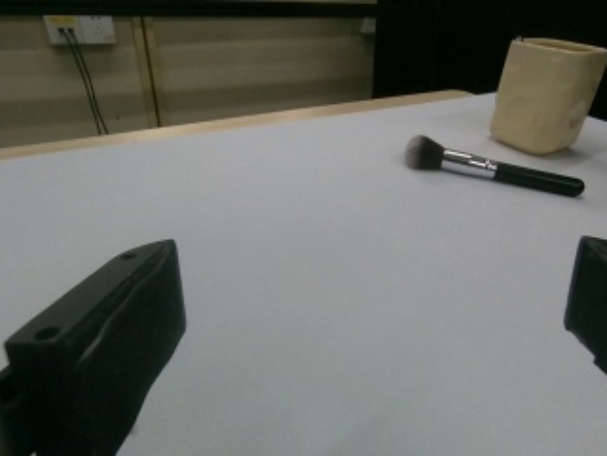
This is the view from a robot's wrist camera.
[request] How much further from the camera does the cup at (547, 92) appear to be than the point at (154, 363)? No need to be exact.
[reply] 32 centimetres
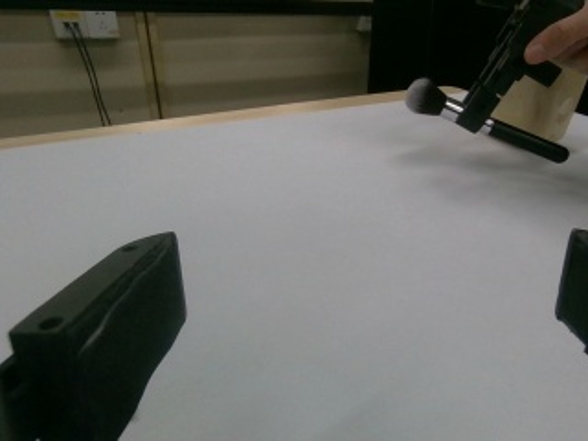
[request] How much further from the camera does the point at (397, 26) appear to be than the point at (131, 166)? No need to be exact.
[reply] 99 centimetres
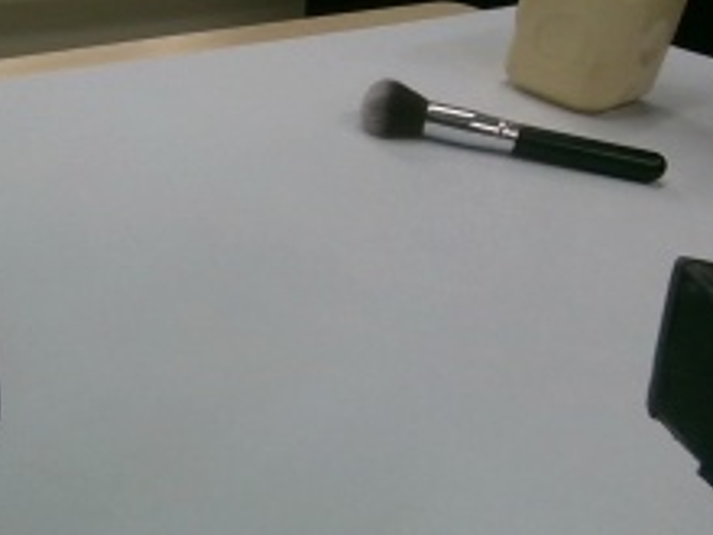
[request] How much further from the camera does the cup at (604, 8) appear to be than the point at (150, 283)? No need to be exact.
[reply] 18 centimetres
